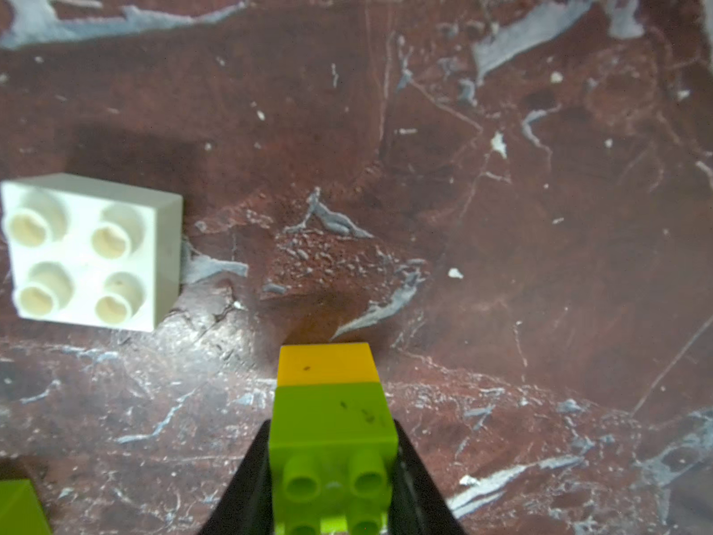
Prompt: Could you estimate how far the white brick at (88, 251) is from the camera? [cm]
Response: 6.5 centimeters

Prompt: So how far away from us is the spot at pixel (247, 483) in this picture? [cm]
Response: 6.7 centimeters

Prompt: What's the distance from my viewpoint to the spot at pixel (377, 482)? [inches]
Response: 3.0 inches

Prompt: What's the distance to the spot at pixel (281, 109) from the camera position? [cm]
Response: 8.1 centimeters

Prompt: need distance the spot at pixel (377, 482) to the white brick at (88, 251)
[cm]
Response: 8.7 centimeters

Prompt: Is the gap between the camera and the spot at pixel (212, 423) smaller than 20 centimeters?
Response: Yes

